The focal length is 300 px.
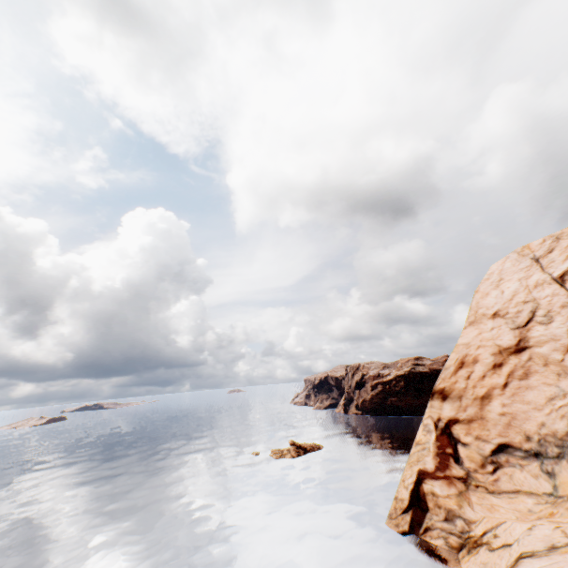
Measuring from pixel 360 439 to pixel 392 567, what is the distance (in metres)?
42.2

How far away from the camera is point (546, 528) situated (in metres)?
19.0

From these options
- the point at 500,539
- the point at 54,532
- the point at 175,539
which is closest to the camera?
the point at 500,539

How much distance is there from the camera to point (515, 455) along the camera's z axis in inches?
1131

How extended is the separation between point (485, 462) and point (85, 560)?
1532 inches

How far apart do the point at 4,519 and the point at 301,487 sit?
3736 cm

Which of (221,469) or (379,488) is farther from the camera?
(221,469)

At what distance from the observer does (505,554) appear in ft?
63.6

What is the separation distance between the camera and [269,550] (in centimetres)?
2582

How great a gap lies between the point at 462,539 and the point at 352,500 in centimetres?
1260

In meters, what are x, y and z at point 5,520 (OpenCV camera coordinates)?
(-34.57, 29.37, 36.88)

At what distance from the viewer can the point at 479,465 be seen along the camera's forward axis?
3063cm

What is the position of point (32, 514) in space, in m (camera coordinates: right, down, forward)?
(-32.27, 29.54, 38.18)

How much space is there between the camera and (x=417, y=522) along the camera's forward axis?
26.9 m

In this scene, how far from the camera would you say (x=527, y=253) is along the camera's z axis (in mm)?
37684

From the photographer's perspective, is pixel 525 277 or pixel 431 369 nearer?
pixel 525 277

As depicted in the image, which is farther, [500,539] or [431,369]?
[431,369]

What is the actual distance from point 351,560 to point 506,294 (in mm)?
32540

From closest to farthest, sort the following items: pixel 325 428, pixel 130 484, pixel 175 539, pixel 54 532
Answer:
pixel 175 539
pixel 54 532
pixel 130 484
pixel 325 428

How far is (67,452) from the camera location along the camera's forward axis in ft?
248

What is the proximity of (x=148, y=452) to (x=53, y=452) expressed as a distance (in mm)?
31126

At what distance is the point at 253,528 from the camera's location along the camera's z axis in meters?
29.9

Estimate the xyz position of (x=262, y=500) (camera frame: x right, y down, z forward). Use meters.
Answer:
(-2.56, 26.18, 36.07)
